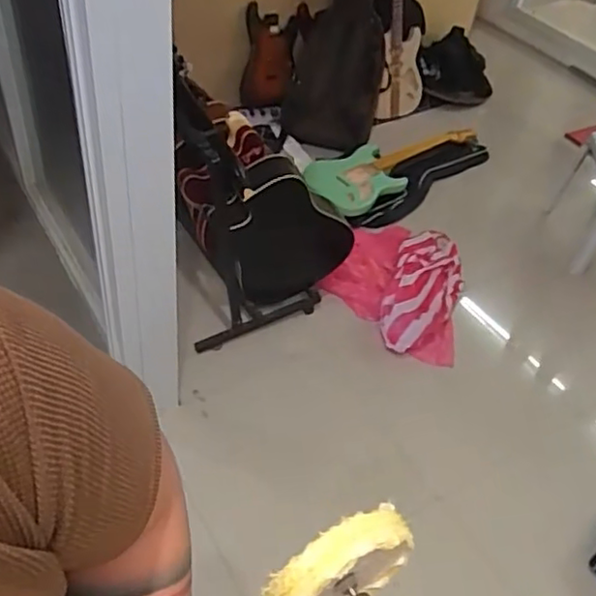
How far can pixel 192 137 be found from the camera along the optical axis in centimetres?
167.7

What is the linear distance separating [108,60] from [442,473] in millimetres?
1361

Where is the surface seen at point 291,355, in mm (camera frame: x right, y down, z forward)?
(-21, 190, 2104)

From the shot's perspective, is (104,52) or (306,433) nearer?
(104,52)

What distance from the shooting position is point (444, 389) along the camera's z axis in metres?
2.065

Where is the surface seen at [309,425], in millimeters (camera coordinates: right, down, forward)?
(34, 387, 1933)

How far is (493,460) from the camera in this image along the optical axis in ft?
6.186

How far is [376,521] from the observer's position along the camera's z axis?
73.4 cm

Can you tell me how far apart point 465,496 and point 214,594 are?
2.388 feet

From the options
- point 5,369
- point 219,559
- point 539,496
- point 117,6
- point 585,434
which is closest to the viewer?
point 5,369

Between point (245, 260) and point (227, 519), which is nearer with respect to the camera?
point (227, 519)

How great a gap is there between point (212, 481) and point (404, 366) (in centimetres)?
74.0

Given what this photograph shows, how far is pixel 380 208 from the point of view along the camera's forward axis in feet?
8.762

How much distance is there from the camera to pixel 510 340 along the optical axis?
2764 millimetres

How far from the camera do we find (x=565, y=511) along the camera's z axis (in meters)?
1.826

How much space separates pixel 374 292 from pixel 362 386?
16.46 inches

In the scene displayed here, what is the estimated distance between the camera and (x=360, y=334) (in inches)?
85.15

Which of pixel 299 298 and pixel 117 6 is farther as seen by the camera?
pixel 299 298

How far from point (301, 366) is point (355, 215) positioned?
0.811m

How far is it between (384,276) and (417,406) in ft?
1.901

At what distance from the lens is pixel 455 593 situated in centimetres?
155.9

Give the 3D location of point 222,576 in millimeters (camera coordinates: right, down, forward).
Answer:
(-188, 690, 1557)

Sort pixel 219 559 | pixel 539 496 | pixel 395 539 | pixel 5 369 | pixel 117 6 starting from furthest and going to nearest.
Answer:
pixel 539 496
pixel 219 559
pixel 117 6
pixel 395 539
pixel 5 369
